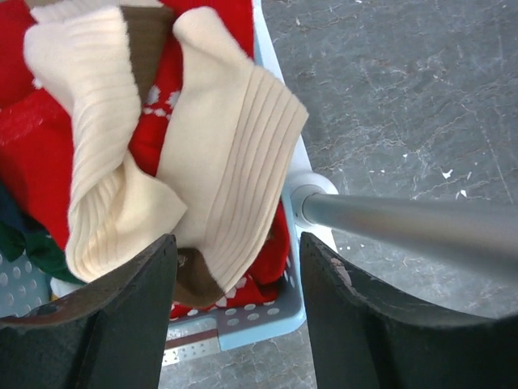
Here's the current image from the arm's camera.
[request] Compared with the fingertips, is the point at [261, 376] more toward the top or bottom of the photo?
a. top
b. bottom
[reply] b
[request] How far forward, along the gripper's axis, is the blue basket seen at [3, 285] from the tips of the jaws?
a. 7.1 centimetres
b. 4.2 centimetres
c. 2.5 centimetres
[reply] c
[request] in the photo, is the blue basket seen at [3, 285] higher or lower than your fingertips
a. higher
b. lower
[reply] b
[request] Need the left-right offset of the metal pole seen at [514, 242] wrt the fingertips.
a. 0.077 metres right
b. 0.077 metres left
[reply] a
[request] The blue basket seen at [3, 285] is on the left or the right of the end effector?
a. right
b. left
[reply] b
